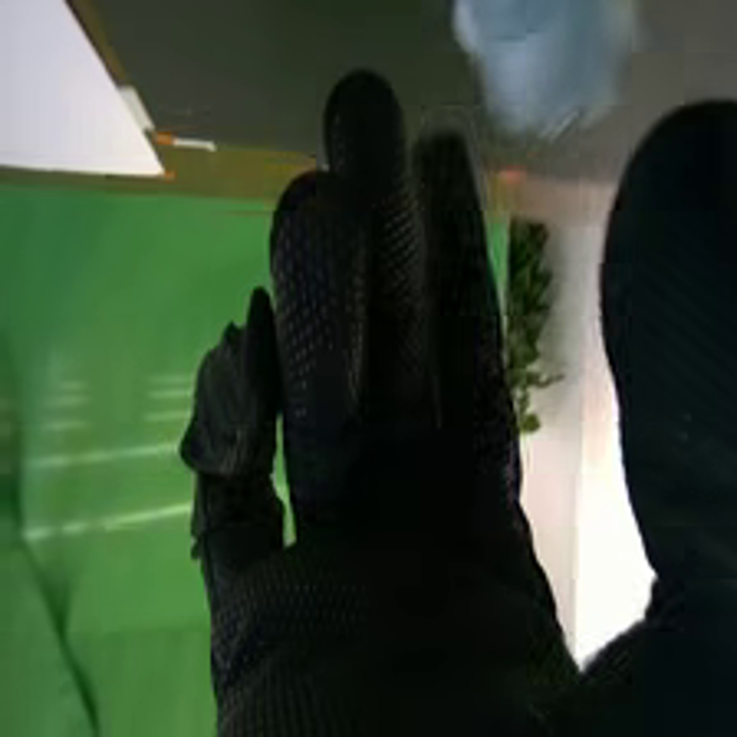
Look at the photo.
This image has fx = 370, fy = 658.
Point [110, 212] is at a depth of 105.5 centimeters.
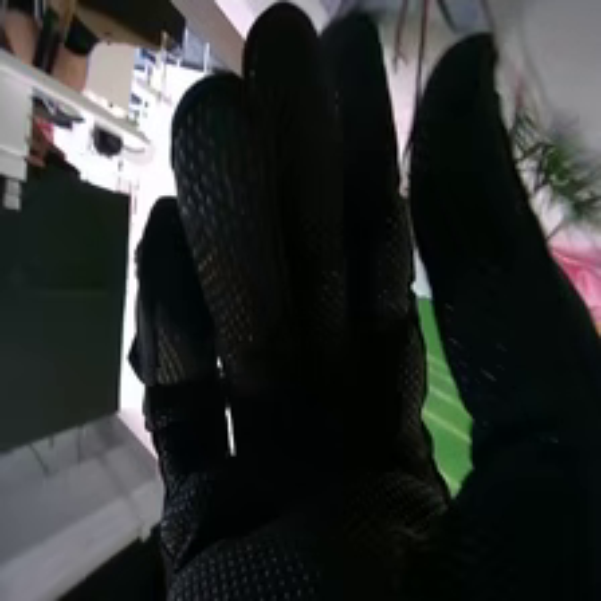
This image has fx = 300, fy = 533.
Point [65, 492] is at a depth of 264.3 centimeters.
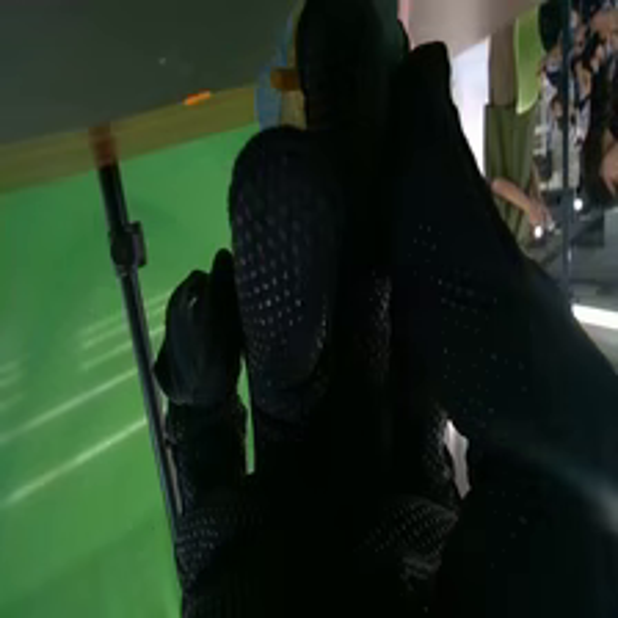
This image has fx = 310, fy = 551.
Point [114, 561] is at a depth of 112.4 centimeters.
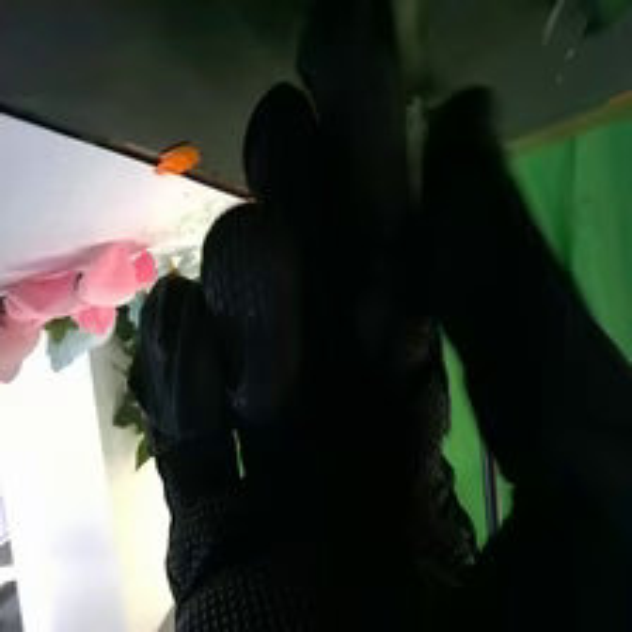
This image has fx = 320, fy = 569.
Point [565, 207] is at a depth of 107.8 centimeters.
